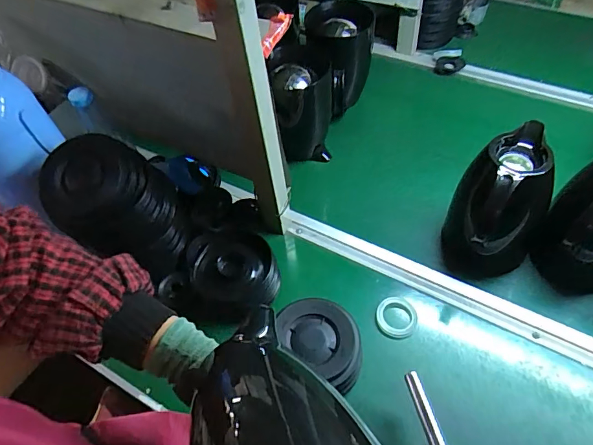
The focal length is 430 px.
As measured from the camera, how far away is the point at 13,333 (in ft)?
1.220

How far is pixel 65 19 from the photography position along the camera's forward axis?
0.627 meters

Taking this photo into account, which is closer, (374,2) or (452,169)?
(452,169)

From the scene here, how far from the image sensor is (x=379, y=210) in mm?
727

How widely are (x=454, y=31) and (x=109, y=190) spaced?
0.781m

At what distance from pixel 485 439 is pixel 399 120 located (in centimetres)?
56.0

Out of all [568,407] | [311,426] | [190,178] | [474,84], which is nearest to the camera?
[311,426]

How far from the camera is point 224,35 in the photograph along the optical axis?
0.490 metres

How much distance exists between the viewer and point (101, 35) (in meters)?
0.620

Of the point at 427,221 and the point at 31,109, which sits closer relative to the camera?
the point at 31,109

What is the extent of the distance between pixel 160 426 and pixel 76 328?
0.694 ft

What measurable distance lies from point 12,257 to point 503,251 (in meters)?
0.601

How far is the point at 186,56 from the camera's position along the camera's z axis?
569mm

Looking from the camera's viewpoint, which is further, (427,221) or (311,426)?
(427,221)

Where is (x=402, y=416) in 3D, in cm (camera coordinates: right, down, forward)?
(13.0, 23.9, 53.2)

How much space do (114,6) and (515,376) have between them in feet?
2.338

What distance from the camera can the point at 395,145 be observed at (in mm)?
798

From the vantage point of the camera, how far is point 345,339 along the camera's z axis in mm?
538

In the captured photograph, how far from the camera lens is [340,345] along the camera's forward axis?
53.6 cm

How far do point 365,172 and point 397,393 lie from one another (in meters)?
0.383

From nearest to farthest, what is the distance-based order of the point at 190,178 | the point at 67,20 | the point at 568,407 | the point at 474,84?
1. the point at 568,407
2. the point at 67,20
3. the point at 190,178
4. the point at 474,84

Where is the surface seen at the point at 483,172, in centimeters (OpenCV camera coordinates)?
(24.4, -6.5, 56.4)

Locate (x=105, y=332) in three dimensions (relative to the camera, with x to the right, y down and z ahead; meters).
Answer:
(-0.167, 0.096, 0.377)
